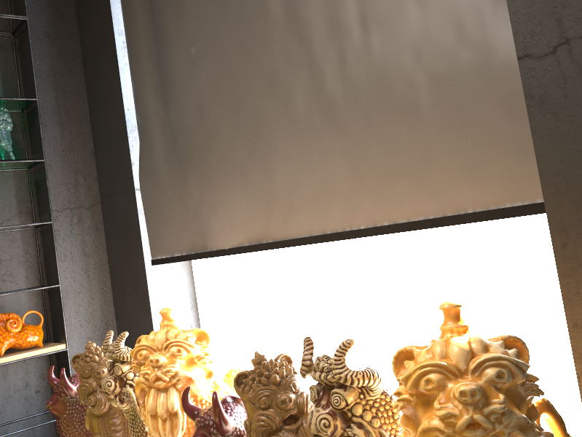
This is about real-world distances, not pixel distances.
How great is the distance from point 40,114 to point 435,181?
8.11 feet

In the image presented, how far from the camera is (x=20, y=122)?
364 centimetres

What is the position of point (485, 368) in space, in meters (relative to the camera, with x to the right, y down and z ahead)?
(0.33, 0.25, 1.12)

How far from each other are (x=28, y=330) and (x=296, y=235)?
5.71 feet

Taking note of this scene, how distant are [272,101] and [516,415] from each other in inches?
64.3

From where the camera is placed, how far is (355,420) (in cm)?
140

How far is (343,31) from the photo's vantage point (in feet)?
7.08

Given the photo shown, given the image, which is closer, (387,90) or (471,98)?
(471,98)

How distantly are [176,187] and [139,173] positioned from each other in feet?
1.17

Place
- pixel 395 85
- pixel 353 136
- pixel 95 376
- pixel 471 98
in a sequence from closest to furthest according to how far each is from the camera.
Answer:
pixel 471 98
pixel 395 85
pixel 353 136
pixel 95 376

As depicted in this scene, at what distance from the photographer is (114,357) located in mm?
2216

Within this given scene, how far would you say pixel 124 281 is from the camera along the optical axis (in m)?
3.56

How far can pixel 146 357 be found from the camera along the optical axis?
6.36ft

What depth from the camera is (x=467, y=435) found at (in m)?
1.09

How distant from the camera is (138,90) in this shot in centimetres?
327

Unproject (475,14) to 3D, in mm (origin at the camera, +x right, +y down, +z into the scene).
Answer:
(513, -566, 1775)

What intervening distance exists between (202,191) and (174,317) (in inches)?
35.5

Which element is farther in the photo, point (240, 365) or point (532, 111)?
point (240, 365)

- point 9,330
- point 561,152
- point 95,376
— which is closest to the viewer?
point 561,152

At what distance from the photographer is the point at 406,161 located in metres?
2.01

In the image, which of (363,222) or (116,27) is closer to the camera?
(363,222)

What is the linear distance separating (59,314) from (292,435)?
2.34 meters

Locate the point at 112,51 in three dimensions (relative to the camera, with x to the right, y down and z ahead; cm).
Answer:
(-97, -90, 343)
